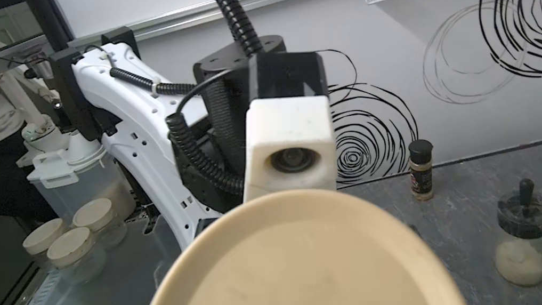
[request] Give the true size of the jar at x=76, y=257 along its longest axis.
[A] 3.9 inches
[B] 9.2 inches
[C] 6.0 inches
[D] 14.1 inches
[reply] A
[request] How far back from the lens is the jar at x=76, y=257?
[A] 90.4 inches
[B] 165.7 inches
[C] 26.9 inches
[D] 49.3 inches
[reply] C
